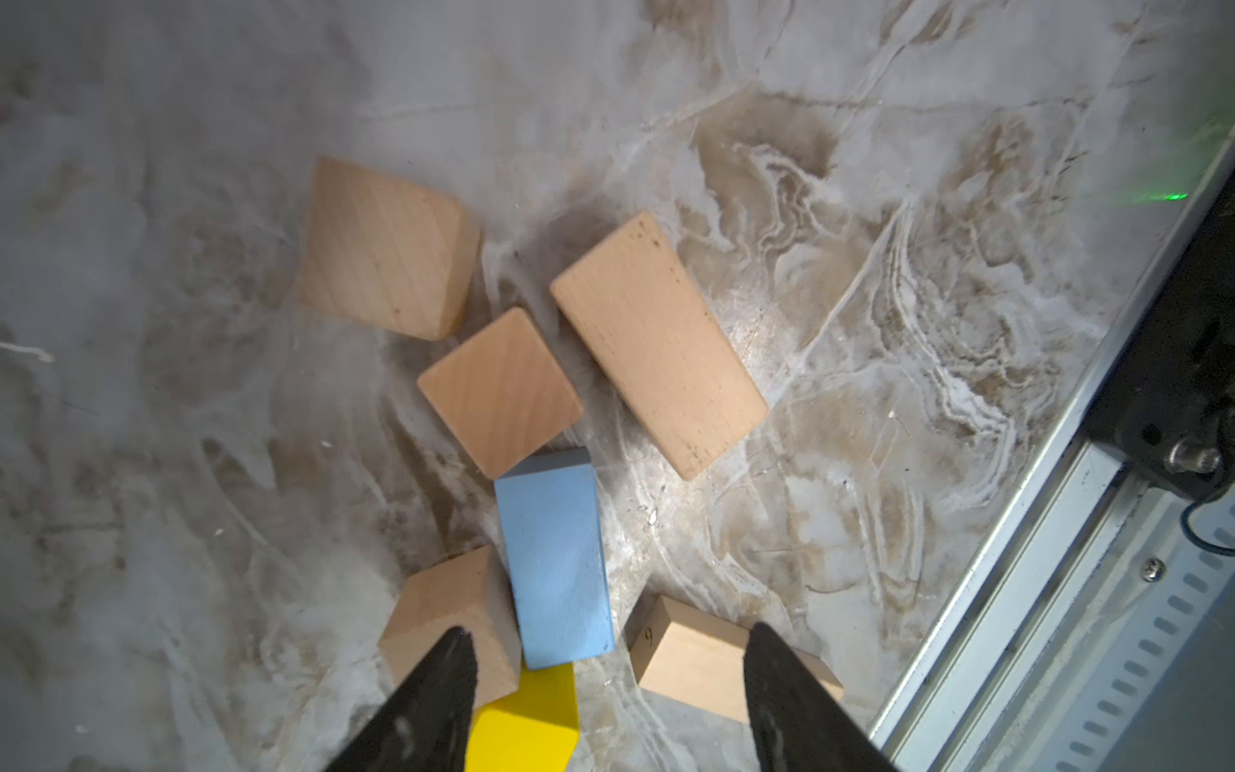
<question>The wooden cube @ (500, 391) — how wide is it in reality (cm)? Just the number.</question>
<answer>3.0</answer>
<question>Camera-to-yellow cube @ (525, 728) range (cm)? Just the number.</question>
<answer>12.1</answer>
<question>Which has more distance from the camera: the wooden cube @ (500, 391) or the blue block @ (557, 568)?</question>
<answer>blue block</answer>
